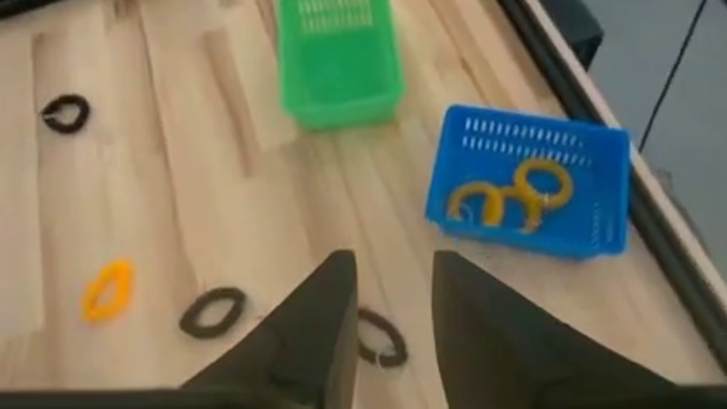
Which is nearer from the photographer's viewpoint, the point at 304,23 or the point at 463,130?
the point at 463,130

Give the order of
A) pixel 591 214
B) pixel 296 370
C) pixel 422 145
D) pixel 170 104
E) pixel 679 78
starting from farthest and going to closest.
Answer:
1. pixel 679 78
2. pixel 170 104
3. pixel 422 145
4. pixel 591 214
5. pixel 296 370

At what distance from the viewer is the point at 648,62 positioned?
61.78 inches

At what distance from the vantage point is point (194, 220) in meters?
0.534

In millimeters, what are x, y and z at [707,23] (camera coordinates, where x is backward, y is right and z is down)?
(-1614, 991, -524)

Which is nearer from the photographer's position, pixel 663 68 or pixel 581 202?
pixel 581 202

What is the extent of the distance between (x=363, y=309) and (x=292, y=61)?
25.8cm

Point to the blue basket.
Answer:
[513,197]

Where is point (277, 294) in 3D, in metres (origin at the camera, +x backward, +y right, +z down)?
(-0.498, -0.077, 0.079)

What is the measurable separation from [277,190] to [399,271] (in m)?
0.143

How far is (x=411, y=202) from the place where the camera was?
1.719 feet

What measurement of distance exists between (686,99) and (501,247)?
1303 millimetres

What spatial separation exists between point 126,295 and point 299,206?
17.8 centimetres

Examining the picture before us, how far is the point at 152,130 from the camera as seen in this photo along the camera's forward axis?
58.2cm

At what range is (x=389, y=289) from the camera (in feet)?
1.611

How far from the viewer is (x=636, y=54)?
1586 millimetres

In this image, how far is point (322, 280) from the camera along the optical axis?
9.1 cm

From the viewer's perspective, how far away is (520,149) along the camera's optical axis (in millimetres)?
521
